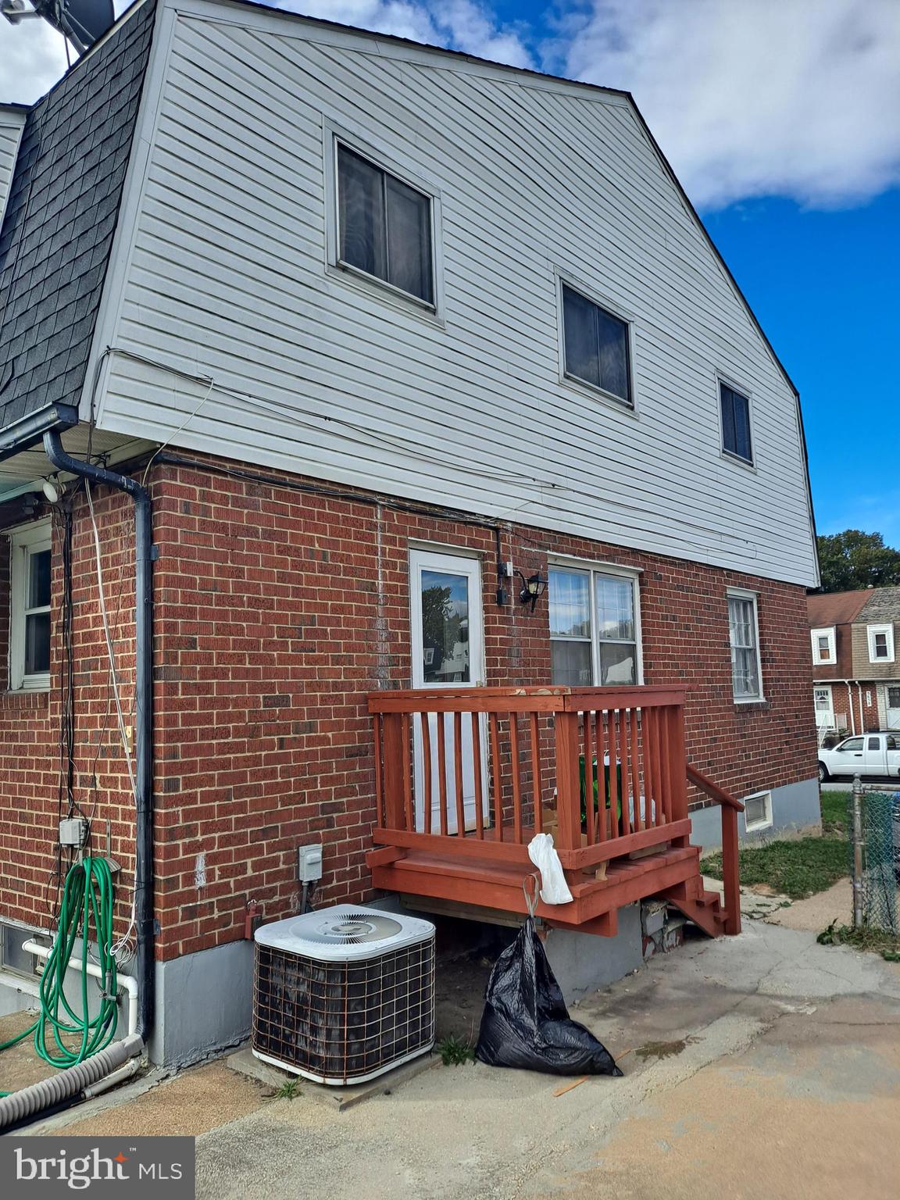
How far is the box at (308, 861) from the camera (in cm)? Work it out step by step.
Opposite edges: (310, 844), (310, 883)
Real size ≈ 22.7 cm
Apparent size = 883 − 844 = 39 px
Focal length ≈ 870 px
Depth = focal length × real size ÷ apparent size = 870 × 22.7 ÷ 39 = 506.4 cm
